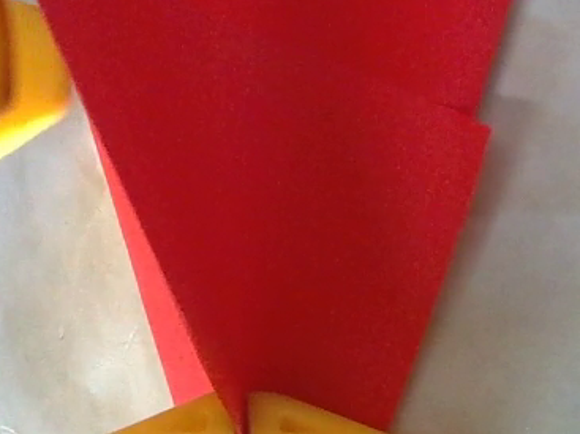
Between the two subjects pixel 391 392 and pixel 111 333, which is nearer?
pixel 391 392

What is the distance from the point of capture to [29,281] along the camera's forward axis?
0.142 m

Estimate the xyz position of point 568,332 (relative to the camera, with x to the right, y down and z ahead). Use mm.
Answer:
(30, 12, 70)

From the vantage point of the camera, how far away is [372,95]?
0.248 ft

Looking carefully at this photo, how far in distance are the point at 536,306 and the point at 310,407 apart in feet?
0.104

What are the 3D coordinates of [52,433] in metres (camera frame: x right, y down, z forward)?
(-0.055, 0.050, 0.141)

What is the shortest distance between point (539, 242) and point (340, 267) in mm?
24

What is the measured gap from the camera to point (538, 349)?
2.84 inches

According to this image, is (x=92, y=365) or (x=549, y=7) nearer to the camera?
(x=549, y=7)

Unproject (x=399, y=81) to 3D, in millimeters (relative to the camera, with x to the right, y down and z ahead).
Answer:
(13, -16, 75)

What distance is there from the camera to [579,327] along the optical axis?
69 mm

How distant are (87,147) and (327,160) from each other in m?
0.064

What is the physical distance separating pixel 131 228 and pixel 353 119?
0.183ft

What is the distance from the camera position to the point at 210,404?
85 mm

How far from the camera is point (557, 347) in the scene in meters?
0.071

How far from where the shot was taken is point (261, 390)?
88mm

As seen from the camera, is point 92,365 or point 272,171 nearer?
point 272,171

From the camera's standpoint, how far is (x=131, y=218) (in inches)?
4.54

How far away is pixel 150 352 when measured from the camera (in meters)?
0.116
